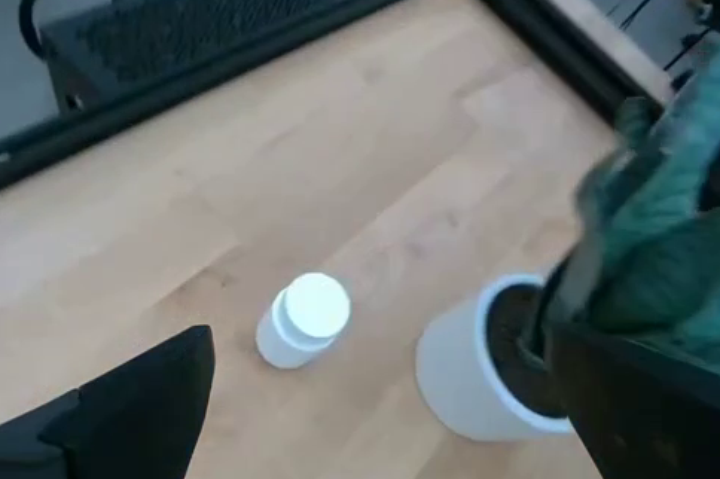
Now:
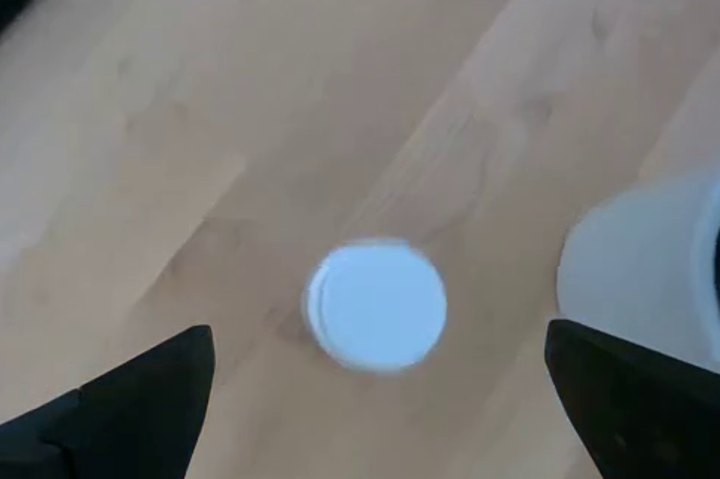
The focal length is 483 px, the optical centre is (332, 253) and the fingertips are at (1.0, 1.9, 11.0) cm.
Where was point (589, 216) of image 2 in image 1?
[437, 318]
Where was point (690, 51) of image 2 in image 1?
[500, 245]
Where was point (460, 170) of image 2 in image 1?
[366, 274]
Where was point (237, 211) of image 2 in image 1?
[226, 267]
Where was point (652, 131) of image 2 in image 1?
[477, 282]
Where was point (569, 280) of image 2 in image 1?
[422, 355]
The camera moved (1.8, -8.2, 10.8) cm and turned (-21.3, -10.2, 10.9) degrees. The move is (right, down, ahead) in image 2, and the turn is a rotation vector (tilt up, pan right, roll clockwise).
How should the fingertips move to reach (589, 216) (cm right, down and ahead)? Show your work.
In image 1: (437, 318)
Lens distortion: small
With the camera's turn undone = (437, 318) rotated by (21.3, 10.2, -10.9) degrees = (530, 103)
Shift in y = 103 - 216 = -113 px
Pixels from centre = 103 - 253 = -150 px
Depth = (focal length · move down - pixels from centre · move ahead) / shift = (483 · (-8.2) - (-150) · 10.8) / (-113) = (-3960.6 - (-1620)) / (-113) = -2340.6 / (-113) = 20.7 cm
Right of the camera = (x - centre x) · depth / focal length = (589 - 332) · 20.7 / 483 = 11.0 cm
Down from the camera = (y - centre y) · depth / focal length = (216 - 253) · 20.7 / 483 = -1.6 cm
From the fingertips = (right, down, depth) - fingertips = (11.0, -1.6, 20.7) - (1.0, 1.9, 11.0) = (10.0, -3.5, 9.7) cm
Between the fingers? no
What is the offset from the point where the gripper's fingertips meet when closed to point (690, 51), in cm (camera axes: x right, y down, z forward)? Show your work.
In image 1: (500, 245)
Lens distortion: small
With the camera's turn undone = (500, 245) rotated by (21.3, 10.2, -10.9) degrees = (603, -2)
Shift in x = 603 - 690 = -87 px
Pixels from centre = 603 - 332 = 271 px
Depth = (focal length · move right - pixels from centre · move ahead) / shift = (483 · 1.8 - 271 · 10.8) / (-87) = (869.4 - 2926.8) / (-87) = -2057.4 / (-87) = 23.6 cm
Right of the camera ≈ 17.7 cm
Down from the camera ≈ -10.1 cm
From the fingertips = (right, down, depth) - fingertips = (17.7, -10.1, 23.6) - (1.0, 1.9, 11.0) = (16.7, -12.0, 12.6) cm
Between the fingers? no
